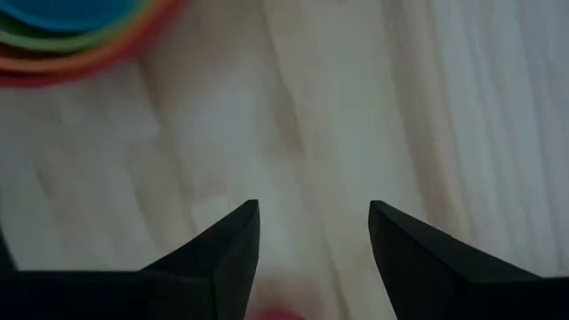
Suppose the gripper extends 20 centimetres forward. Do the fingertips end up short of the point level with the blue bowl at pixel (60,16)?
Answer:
no
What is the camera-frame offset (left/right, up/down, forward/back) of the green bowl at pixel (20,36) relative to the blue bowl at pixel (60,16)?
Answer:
left by 1.8 centimetres, then down by 2.2 centimetres, then back by 1.4 centimetres
